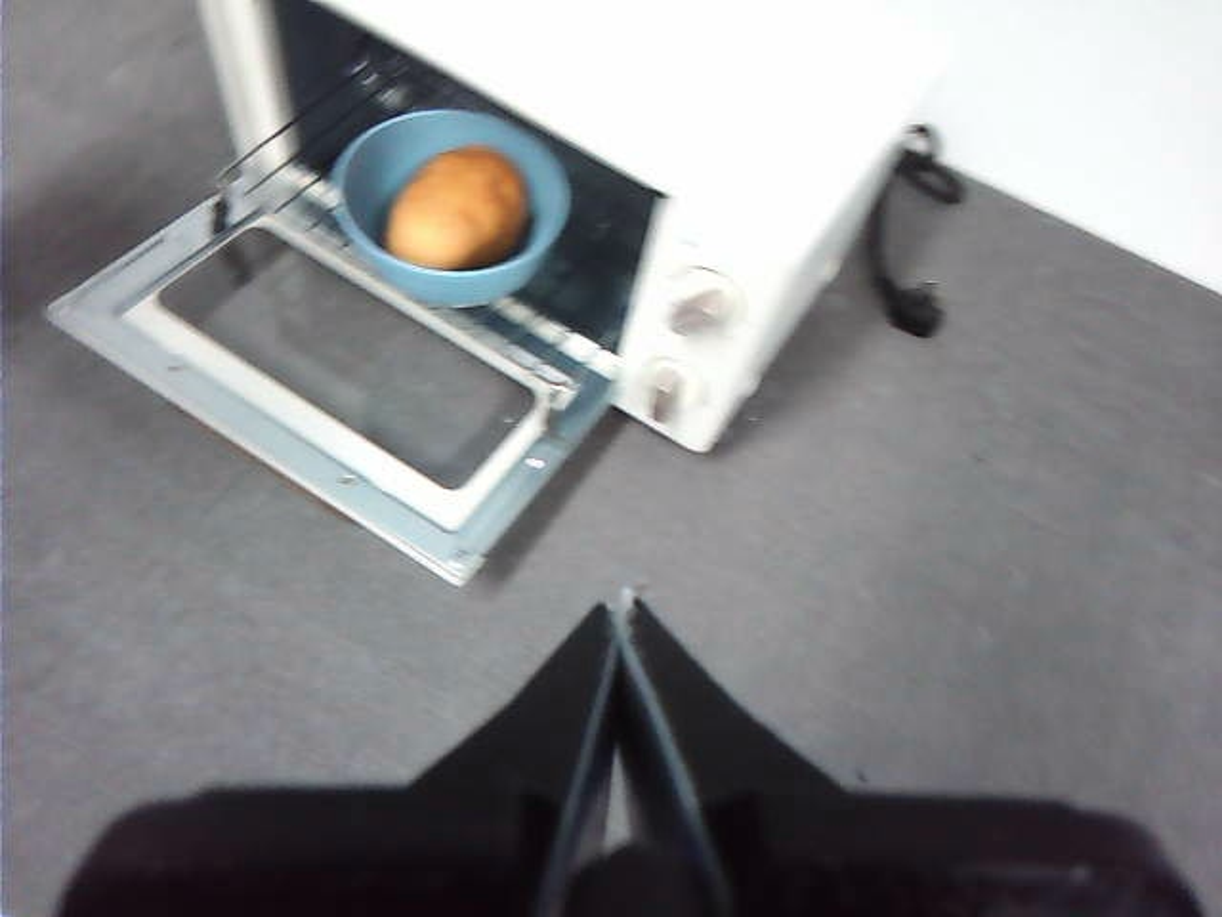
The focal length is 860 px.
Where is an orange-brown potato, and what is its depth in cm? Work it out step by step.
Location: (461, 209)
Opposite edges: (385, 224), (528, 195)
Apparent span = √((528 − 385)² + (224 − 195)²) = 146 px
Physical span ≈ 7.7 cm
Depth = focal length × physical span / apparent span = 860 × 7.7 / 146 = 45.4 cm
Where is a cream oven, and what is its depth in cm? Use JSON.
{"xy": [711, 144], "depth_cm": 40.5}
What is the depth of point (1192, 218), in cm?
69.9
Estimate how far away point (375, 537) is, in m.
0.499
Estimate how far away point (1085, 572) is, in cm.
56.5
